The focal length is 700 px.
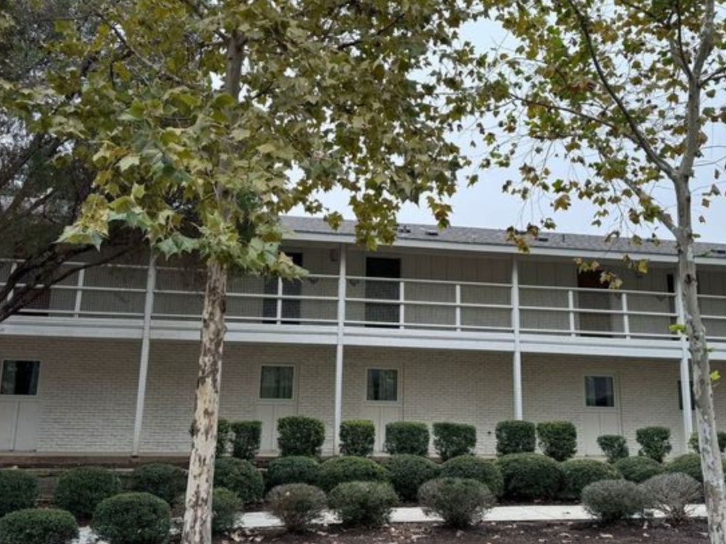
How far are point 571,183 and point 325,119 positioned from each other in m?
3.03

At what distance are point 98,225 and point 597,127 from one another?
620 cm

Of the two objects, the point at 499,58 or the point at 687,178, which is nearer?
the point at 687,178

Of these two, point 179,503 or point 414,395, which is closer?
point 179,503

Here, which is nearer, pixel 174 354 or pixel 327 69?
pixel 327 69

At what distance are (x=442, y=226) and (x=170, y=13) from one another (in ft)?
11.3

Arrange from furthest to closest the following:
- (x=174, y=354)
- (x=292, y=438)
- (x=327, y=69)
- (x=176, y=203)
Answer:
(x=174, y=354) > (x=292, y=438) > (x=176, y=203) > (x=327, y=69)

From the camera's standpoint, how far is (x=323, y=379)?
17460mm

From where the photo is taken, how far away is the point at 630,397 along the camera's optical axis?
1812cm

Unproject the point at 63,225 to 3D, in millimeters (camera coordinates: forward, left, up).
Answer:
(10928, 4620, 714)

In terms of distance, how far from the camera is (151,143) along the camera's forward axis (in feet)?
14.2

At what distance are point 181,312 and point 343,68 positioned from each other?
434 inches

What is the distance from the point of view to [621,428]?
17870 millimetres

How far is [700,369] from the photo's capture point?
18.9 feet

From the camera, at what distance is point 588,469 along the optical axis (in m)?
11.6

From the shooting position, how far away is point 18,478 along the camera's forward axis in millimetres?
9313

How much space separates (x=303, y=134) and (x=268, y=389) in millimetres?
11677

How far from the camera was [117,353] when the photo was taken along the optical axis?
16.8 m

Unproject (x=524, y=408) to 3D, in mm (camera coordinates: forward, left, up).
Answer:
(17724, -4147, -3513)

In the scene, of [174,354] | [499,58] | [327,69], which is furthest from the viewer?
[174,354]

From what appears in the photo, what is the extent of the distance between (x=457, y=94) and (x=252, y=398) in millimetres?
10749

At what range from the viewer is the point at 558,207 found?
26.6ft

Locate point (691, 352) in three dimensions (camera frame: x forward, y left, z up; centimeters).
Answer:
(589, -284, -70)
